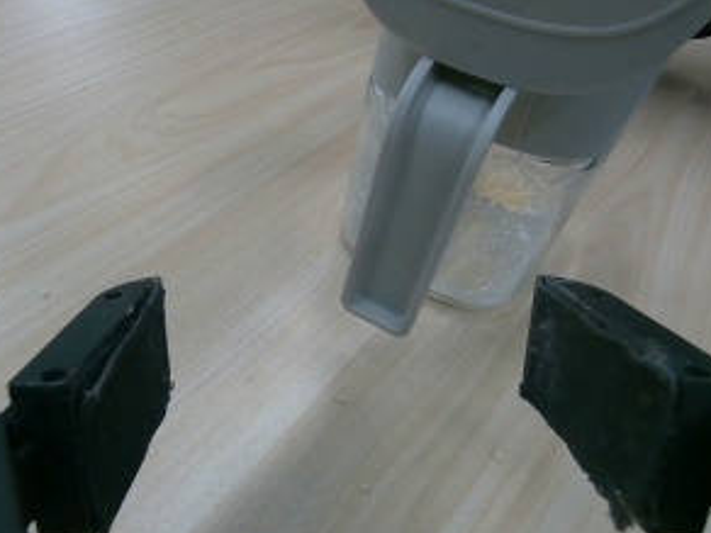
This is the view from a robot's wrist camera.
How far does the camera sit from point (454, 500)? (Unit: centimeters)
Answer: 14.7 centimeters
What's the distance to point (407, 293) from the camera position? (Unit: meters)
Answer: 0.144 meters
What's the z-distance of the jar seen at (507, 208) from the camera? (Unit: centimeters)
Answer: 15.8 centimeters
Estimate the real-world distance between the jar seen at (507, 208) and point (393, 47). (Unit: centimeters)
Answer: 5.6 centimeters
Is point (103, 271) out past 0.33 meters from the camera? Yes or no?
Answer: no
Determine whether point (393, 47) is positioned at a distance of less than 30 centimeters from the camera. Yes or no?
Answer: yes
